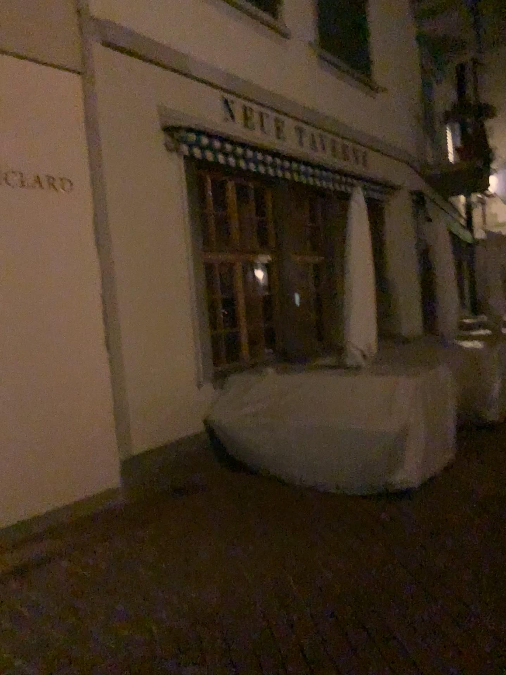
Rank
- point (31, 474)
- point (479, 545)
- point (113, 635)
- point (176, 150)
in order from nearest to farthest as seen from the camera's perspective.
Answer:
1. point (113, 635)
2. point (479, 545)
3. point (31, 474)
4. point (176, 150)

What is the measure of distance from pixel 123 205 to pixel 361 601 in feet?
10.7

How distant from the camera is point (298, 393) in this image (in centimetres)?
472

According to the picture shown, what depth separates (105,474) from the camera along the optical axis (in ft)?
14.0

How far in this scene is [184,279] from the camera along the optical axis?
498 centimetres

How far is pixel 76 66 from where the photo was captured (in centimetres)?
415

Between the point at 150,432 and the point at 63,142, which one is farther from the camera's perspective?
the point at 150,432

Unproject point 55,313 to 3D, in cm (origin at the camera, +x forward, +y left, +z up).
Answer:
(399, 139, 12)

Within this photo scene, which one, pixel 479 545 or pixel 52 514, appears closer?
pixel 479 545

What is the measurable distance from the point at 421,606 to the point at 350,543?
0.76 meters

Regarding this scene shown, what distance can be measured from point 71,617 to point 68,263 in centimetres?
233

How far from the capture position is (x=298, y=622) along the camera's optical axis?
8.82ft

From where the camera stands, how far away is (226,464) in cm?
498

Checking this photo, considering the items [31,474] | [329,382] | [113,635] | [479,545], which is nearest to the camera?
[113,635]

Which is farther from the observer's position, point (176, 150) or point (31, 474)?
point (176, 150)

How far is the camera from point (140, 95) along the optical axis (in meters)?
4.64

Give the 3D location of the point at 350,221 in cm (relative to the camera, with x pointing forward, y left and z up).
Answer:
(472, -82, 91)

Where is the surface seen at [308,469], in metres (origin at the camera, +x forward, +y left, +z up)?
(4.41, -0.44, -1.09)

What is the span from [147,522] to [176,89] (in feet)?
11.8

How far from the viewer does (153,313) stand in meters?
4.68

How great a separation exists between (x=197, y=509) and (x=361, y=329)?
75.7 inches

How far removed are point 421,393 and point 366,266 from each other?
1.14 metres

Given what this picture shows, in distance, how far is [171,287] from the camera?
4855 mm
